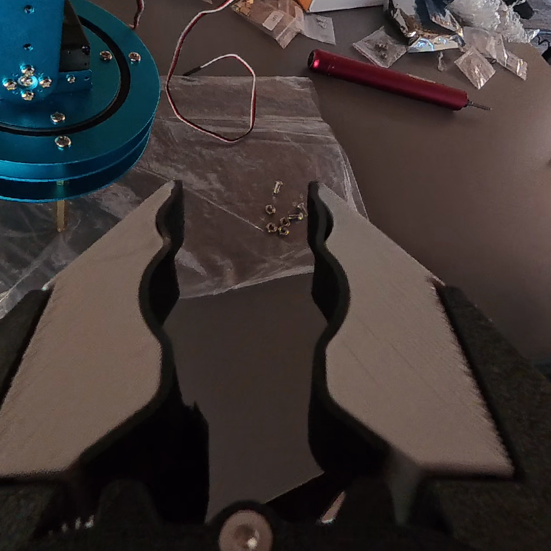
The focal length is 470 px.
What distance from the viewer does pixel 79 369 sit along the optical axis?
0.248ft

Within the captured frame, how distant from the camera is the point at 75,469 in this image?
0.064 metres

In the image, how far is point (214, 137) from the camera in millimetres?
333

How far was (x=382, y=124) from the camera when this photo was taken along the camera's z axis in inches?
16.30

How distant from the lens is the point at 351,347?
0.269 feet

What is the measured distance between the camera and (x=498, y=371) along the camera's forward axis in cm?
8.0

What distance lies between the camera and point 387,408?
2.88 inches

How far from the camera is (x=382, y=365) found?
0.261 feet

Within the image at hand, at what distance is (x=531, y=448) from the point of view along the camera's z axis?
0.069 meters
